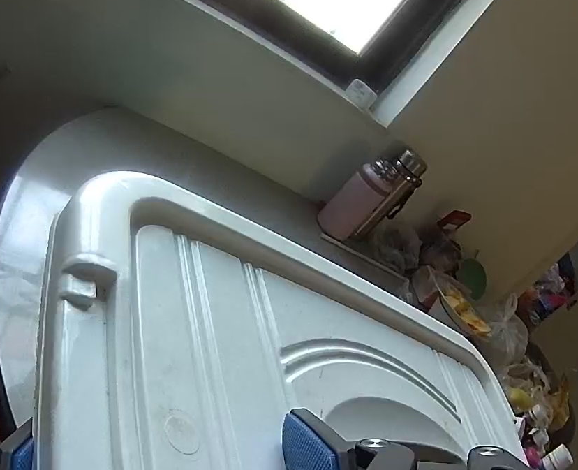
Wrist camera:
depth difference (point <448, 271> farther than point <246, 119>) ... 9 inches
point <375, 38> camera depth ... 44 inches
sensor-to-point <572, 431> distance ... 47 inches
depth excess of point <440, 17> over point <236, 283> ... 35 inches
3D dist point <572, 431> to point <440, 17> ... 42 inches
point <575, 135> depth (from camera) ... 48 inches
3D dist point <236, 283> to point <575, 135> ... 52 inches
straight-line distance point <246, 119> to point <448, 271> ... 24 inches
